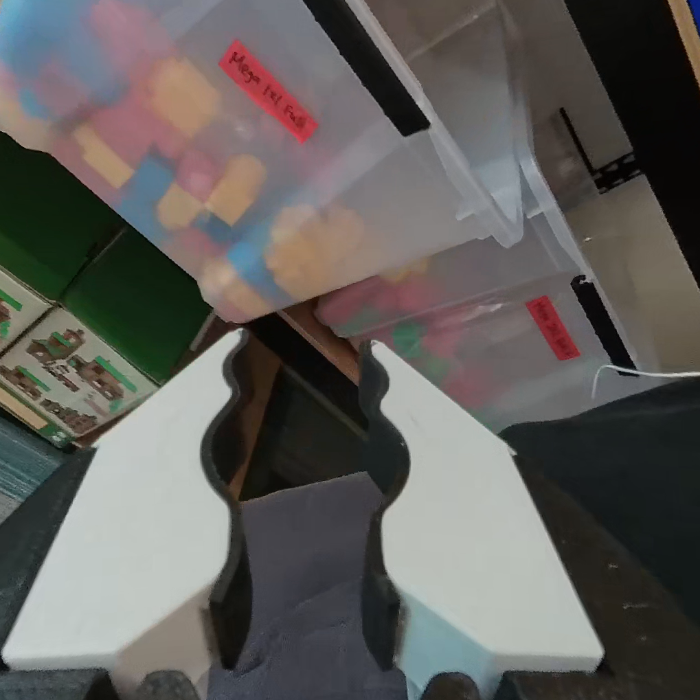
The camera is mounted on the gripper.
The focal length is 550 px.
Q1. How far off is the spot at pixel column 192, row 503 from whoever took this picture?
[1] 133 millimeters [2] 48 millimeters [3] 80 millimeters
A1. 3

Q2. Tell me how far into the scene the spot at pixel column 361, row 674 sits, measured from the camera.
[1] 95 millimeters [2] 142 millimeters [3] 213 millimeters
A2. 3

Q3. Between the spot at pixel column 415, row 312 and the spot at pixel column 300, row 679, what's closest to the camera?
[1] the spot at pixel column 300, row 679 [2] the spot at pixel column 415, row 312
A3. 1

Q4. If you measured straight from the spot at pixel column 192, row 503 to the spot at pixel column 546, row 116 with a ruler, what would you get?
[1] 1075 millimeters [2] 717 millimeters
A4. 1

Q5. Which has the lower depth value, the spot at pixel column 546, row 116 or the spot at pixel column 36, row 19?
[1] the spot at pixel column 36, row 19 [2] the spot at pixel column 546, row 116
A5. 1

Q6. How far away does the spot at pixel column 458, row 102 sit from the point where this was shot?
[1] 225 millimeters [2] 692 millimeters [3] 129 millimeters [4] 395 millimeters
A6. 2

